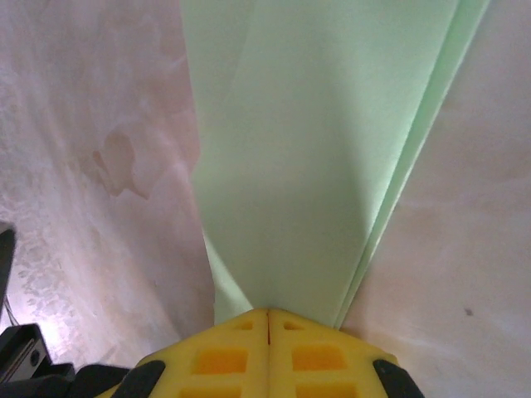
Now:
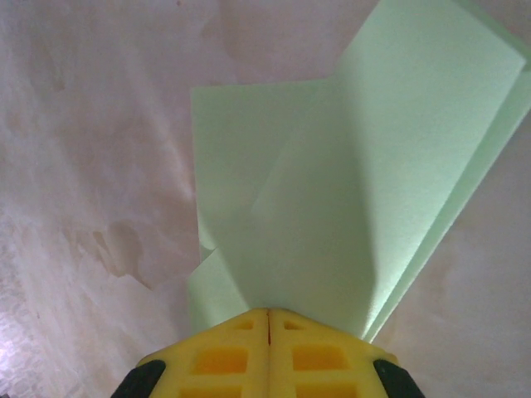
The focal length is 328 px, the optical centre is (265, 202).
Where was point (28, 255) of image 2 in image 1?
[45, 204]
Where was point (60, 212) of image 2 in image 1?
[64, 144]
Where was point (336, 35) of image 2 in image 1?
out of view
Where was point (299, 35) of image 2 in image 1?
out of view
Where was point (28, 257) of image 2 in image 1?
[45, 206]
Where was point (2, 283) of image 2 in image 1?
[30, 242]
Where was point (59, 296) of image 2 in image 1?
[73, 238]
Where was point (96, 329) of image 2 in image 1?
[106, 263]
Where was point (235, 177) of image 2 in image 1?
[210, 20]
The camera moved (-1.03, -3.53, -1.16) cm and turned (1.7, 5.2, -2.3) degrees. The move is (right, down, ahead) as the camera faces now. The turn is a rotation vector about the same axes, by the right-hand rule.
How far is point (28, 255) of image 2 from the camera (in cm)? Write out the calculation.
In image 1: (45, 204)
Lens distortion: small
Without the rotation = (45, 204) rotated by (-1.7, -5.2, 2.3) degrees = (-1, 204)
Shift in y = 204 − 255 = -51 px
Pixels from centre = 204 − 202 = 2 px
Depth = (focal length × move down − pixels from centre × move ahead) / shift = (328 × (-3.53) − 2 × (-1.16)) / (-51) = (-1157.84 − (-2.32)) / (-51) = -1155.52 / (-51) = 22.7 cm
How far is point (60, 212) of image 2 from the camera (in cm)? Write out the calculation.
In image 1: (64, 144)
Lens distortion: small
Without the rotation = (64, 144) rotated by (-1.7, -5.2, 2.3) degrees = (24, 142)
Shift in y = 142 − 212 = -70 px
Pixels from centre = 142 − 202 = -60 px
Depth = (focal length × move down − pixels from centre × move ahead) / shift = (328 × (-3.53) − (-60) × (-1.16)) / (-70) = (-1157.84 − 69.6) / (-70) = -1227.44 / (-70) = 17.5 cm
